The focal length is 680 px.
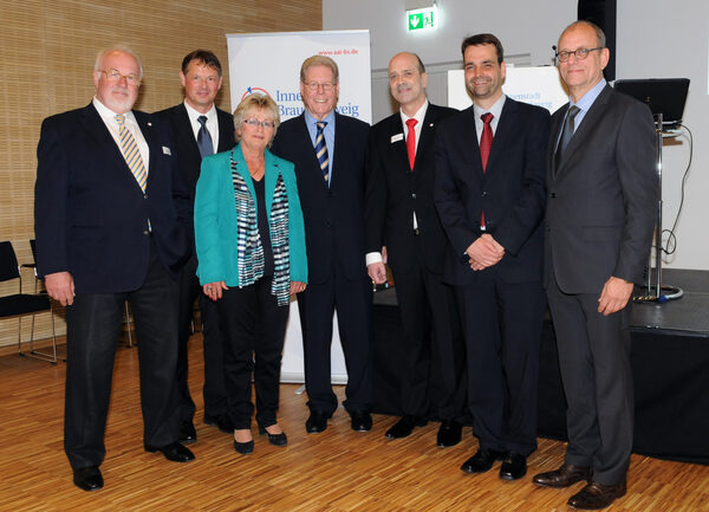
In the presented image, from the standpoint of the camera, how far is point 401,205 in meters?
3.50

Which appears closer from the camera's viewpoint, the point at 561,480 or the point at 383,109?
the point at 561,480

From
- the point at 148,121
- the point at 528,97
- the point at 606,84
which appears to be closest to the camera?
the point at 606,84

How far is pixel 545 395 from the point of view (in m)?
3.55

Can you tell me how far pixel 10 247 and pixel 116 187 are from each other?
3.18 metres

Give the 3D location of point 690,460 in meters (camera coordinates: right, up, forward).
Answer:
(1.58, -0.96, 3.20)

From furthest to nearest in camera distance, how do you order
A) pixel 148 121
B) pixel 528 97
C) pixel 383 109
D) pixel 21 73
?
1. pixel 383 109
2. pixel 21 73
3. pixel 528 97
4. pixel 148 121

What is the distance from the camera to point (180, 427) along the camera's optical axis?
12.0 feet

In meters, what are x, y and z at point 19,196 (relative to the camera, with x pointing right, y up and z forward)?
(-3.00, 0.53, 6.09)

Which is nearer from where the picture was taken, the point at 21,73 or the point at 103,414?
the point at 103,414

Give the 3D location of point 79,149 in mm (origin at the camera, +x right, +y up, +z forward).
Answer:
(-1223, 473, 3027)

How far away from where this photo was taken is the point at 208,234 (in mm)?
3207

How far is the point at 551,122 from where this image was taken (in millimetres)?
3039

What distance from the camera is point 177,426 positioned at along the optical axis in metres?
3.49

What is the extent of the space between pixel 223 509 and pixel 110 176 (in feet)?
5.06

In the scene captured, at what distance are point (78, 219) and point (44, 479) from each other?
127cm

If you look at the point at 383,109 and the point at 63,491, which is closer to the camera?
the point at 63,491

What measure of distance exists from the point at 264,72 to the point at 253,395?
7.25 feet

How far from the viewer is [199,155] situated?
3.66 metres

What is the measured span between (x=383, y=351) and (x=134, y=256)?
1602mm

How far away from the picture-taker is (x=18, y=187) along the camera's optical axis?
6.07 metres

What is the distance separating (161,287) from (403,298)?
1.23 meters

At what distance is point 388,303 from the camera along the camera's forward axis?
13.3 ft
